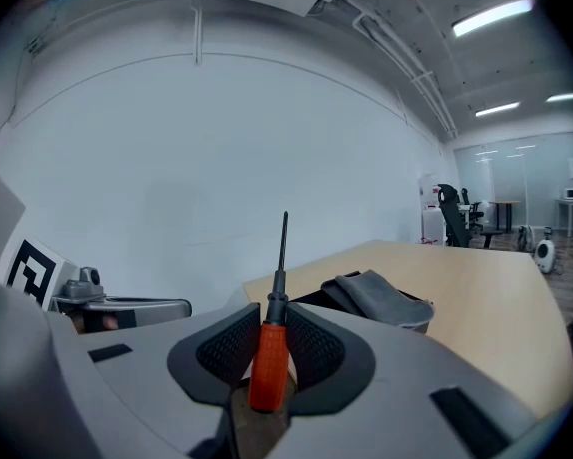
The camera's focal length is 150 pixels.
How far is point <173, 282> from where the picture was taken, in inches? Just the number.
21.4

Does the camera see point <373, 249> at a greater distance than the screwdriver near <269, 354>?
yes

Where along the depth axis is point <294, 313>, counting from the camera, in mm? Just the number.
94

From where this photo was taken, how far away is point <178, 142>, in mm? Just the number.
524

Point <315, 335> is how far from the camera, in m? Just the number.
0.075

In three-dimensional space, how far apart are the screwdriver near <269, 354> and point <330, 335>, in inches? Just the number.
2.4

